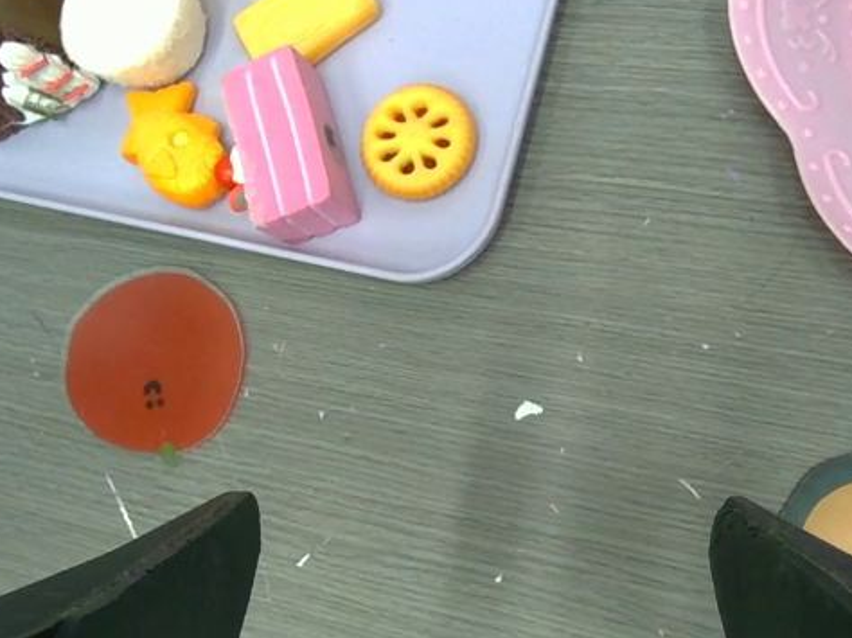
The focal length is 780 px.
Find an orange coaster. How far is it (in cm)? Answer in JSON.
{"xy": [157, 356], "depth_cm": 32.7}
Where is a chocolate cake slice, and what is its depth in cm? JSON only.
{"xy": [29, 85], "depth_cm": 31.9}
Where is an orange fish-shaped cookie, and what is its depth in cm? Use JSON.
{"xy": [171, 148], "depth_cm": 31.2}
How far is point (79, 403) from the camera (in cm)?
33.5
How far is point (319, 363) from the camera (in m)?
0.311
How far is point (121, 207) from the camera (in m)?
0.335
